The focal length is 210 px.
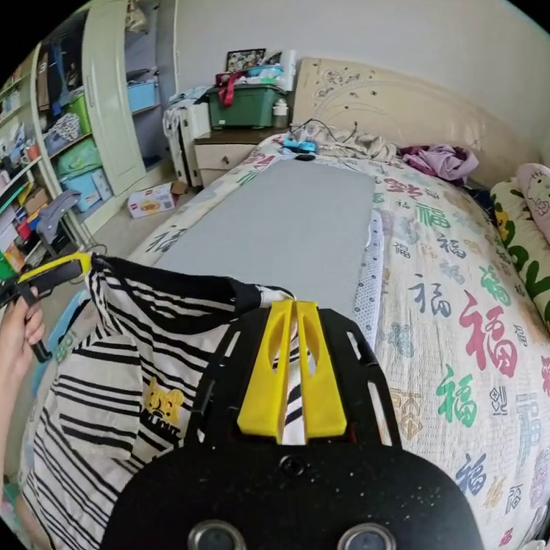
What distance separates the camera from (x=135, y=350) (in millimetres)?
373

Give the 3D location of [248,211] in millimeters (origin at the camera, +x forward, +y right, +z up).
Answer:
(743, -99, 232)

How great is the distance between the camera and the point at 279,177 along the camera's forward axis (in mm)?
970

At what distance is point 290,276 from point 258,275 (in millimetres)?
80

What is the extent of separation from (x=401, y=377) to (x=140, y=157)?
3196 millimetres

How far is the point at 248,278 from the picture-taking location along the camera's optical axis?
1.698 ft

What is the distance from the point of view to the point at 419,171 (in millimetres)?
1252

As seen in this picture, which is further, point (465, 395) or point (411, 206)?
point (411, 206)

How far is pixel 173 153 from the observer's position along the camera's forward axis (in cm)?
184.4

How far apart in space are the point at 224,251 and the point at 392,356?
20.05 inches

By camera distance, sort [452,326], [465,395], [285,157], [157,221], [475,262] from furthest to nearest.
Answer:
[157,221] > [285,157] > [475,262] > [452,326] > [465,395]

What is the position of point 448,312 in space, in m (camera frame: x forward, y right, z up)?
(0.441, 0.479, -0.089)

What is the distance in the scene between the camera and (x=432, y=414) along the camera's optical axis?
0.897 ft

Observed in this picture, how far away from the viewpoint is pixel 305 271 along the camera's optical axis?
1.749 feet

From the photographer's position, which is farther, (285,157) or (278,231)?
(285,157)

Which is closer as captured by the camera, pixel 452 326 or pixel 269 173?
pixel 452 326

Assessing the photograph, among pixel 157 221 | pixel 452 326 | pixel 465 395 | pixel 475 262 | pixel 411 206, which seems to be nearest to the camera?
pixel 465 395

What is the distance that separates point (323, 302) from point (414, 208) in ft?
2.565

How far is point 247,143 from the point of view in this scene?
4.904ft

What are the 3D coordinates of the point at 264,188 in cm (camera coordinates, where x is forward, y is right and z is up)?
(88.1, -5.1, 38.1)

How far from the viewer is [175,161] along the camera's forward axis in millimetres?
1931

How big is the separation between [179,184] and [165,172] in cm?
94.5

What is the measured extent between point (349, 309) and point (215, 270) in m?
0.353
